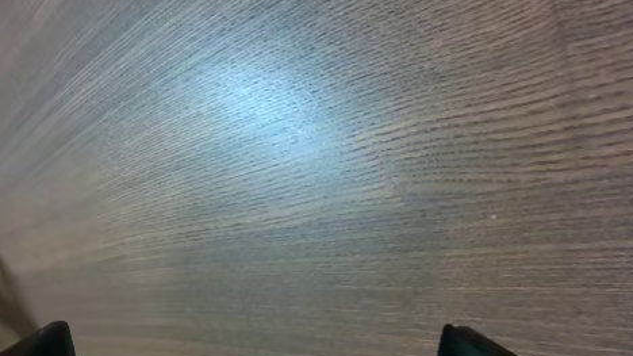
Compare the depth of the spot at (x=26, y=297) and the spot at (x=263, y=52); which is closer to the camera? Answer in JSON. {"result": "spot at (x=263, y=52)"}
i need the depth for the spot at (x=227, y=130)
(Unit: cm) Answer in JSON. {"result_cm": 25.8}
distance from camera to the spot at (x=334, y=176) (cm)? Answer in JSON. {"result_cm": 22.6}
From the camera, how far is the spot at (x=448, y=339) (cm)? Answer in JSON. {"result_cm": 9.5}
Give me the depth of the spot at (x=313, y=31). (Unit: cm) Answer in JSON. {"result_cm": 21.2}
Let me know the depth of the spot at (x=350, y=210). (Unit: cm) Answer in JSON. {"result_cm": 22.6}
